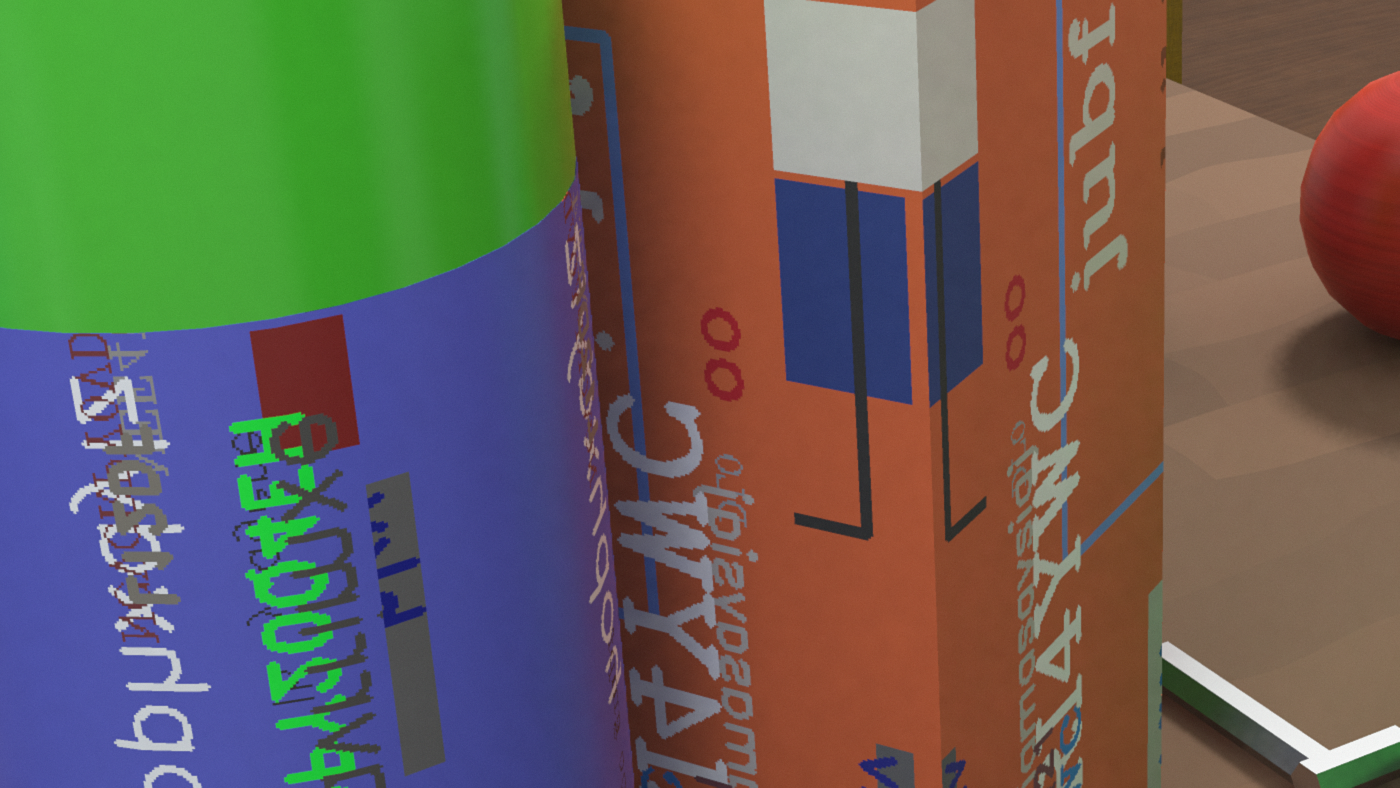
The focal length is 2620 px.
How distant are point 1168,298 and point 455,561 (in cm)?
37.9

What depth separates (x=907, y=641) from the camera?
317mm

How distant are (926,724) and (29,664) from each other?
4.32 inches

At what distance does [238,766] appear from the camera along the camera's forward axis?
0.269m

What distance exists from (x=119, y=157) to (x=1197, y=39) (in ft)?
10.139

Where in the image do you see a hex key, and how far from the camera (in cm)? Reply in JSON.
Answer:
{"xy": [1276, 733], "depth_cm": 43.3}

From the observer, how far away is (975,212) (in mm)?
303

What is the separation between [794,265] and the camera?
30.4cm

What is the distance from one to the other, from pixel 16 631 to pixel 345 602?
0.116 feet

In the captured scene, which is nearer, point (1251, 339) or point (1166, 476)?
point (1166, 476)

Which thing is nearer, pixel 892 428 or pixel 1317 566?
pixel 892 428

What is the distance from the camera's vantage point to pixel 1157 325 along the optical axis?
358mm

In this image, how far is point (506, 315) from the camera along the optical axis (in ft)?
0.871

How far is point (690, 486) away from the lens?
32.6 centimetres

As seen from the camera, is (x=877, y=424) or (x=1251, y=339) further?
(x=1251, y=339)

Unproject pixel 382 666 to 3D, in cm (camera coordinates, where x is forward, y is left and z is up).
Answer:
(26.8, 3.2, -2.8)

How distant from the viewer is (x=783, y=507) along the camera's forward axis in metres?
0.319

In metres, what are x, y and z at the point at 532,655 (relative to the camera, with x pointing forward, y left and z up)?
(0.280, 0.018, -0.028)
